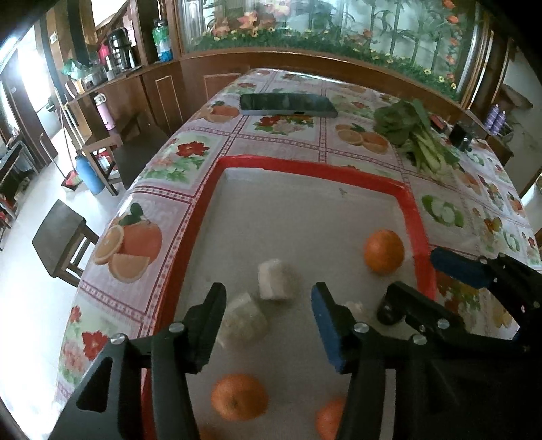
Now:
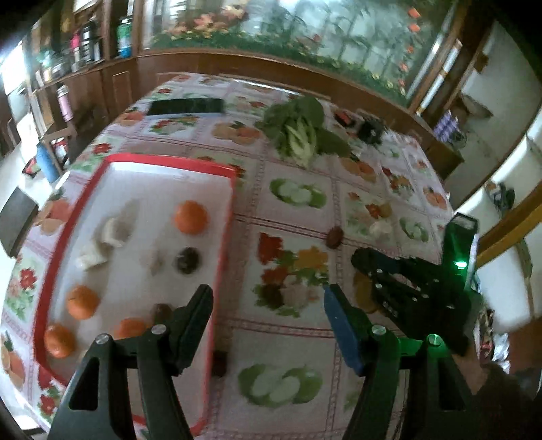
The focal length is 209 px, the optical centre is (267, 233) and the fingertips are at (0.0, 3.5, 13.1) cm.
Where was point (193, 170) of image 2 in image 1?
[353, 184]
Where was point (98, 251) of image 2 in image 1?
[256, 313]
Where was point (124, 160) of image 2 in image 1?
[248, 165]
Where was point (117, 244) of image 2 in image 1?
[286, 299]
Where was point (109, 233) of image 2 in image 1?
[272, 284]
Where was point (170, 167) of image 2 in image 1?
[319, 178]
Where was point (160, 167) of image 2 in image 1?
[304, 177]
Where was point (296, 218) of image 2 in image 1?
[453, 241]
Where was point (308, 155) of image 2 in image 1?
[444, 169]
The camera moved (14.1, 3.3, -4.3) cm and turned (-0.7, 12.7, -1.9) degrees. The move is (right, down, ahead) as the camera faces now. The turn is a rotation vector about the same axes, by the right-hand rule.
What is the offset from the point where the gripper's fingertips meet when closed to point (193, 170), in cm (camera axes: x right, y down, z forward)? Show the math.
Match in image 1: (353, 184)
Lens distortion: too large to triangulate
Depth by eye ~ 25.0 cm
Right of the camera ~ -9.6 cm
Down from the camera ~ -8.1 cm
From the fingertips = (right, down, depth) - fingertips = (-9.6, -8.1, 25.0) - (0.0, 3.5, 13.1) = (-9.6, -11.6, 11.9) cm
Would closing now pinch that exact spot? no
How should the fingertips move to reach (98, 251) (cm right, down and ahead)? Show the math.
Match in image 1: (256, 313)
Lens distortion: too large to triangulate
Depth by eye ~ 16.2 cm
Right of the camera ~ -17.4 cm
Down from the camera ~ 1.9 cm
From the fingertips = (right, down, depth) - fingertips = (-17.4, 1.9, 16.2) - (0.0, 3.5, 13.1) = (-17.4, -1.6, 3.1) cm
Would closing now pinch that exact spot? no
